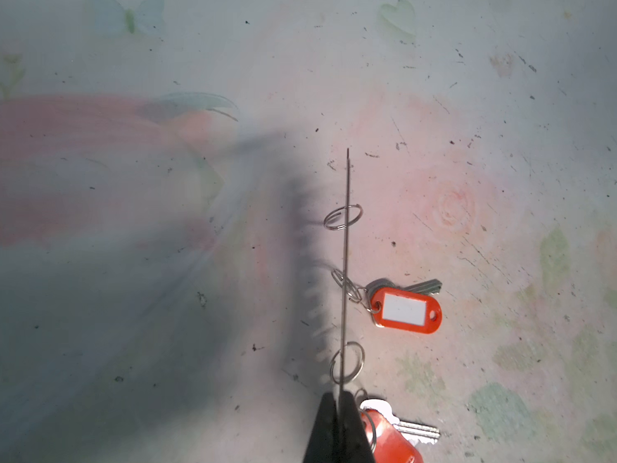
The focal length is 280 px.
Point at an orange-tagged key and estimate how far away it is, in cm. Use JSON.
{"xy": [405, 310], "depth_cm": 17.2}
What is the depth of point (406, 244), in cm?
18.3
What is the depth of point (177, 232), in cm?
15.1
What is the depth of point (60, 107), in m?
0.15
